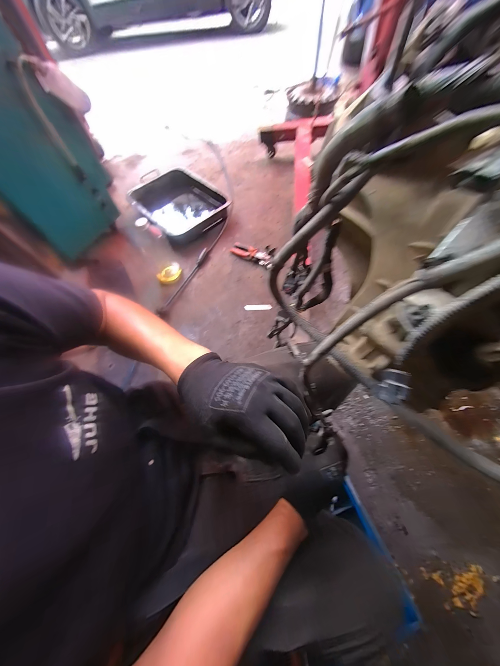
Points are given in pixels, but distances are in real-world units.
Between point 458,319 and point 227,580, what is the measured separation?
420mm

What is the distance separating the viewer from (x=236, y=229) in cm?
114.3

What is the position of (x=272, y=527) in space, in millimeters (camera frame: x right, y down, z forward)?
(32, 279, 312)

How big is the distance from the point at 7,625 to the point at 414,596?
0.800 metres

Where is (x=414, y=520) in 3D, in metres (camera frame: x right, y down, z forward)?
(0.439, 0.502, 0.580)

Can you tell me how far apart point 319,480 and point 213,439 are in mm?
230

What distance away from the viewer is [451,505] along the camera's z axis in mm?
594

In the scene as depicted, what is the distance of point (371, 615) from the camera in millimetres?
340

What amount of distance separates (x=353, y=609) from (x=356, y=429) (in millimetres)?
407

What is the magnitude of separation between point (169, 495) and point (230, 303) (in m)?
0.707

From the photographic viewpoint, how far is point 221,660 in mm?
230

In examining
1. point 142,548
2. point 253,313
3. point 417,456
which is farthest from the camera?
point 253,313

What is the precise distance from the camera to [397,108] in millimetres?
174

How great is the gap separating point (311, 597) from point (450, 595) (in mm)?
497

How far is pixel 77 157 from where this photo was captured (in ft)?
3.320

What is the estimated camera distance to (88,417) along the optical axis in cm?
21.9

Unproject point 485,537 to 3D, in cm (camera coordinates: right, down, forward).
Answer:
(60.9, 52.9, 56.1)

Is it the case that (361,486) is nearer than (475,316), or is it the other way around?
(475,316)

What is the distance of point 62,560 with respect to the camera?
167 mm

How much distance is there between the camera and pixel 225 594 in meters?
0.271

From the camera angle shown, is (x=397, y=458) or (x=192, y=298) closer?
(x=397, y=458)

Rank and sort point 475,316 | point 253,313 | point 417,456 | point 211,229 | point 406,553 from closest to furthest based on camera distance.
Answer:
point 475,316, point 406,553, point 417,456, point 253,313, point 211,229

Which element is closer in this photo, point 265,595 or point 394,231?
point 394,231
